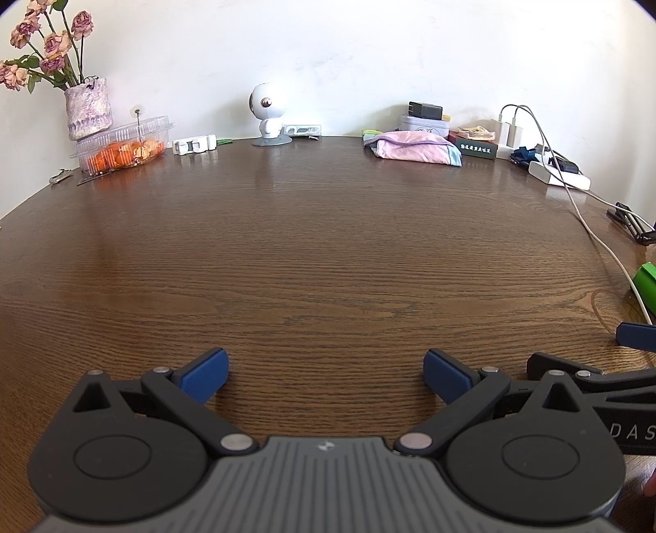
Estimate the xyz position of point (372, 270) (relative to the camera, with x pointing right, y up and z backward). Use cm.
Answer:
(3.2, 0.6, -22.8)

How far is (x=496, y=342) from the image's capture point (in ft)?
0.553

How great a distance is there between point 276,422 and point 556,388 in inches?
4.62

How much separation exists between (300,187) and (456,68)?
0.520 m

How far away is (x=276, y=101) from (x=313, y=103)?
0.124m

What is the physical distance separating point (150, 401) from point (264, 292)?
133 mm

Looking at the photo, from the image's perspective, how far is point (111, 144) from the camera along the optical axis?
1.723ft

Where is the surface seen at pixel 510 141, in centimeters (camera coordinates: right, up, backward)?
(42.3, 31.9, -57.5)

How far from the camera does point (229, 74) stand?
0.570 meters

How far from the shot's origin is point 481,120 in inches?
23.92

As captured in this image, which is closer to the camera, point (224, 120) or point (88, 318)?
point (88, 318)

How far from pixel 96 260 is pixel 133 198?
0.172m

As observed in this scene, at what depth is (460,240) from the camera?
0.268m

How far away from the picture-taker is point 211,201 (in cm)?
34.2

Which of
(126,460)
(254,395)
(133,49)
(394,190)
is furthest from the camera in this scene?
(133,49)

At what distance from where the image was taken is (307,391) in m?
0.146

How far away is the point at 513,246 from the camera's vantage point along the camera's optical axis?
0.864ft

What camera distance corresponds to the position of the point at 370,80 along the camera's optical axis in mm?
579

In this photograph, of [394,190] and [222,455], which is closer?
[222,455]

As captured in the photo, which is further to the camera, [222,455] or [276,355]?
[276,355]

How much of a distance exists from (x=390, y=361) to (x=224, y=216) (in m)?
0.230

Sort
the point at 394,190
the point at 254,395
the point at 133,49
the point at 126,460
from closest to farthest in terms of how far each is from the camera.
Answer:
1. the point at 126,460
2. the point at 254,395
3. the point at 394,190
4. the point at 133,49

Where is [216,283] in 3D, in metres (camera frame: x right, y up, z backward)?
(-0.082, -0.004, -0.214)
